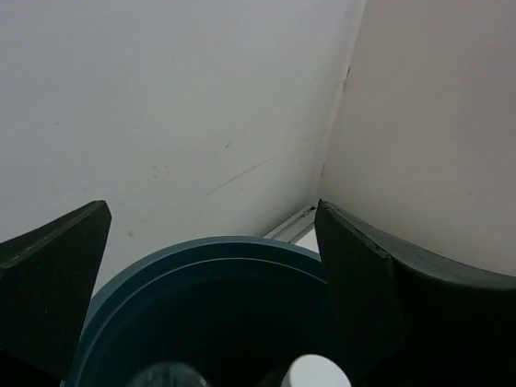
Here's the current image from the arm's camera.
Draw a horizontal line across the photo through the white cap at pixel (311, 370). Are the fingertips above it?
Yes.
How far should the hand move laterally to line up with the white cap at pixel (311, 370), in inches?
My estimate is 2.4 inches right.
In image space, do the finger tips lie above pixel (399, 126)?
No.
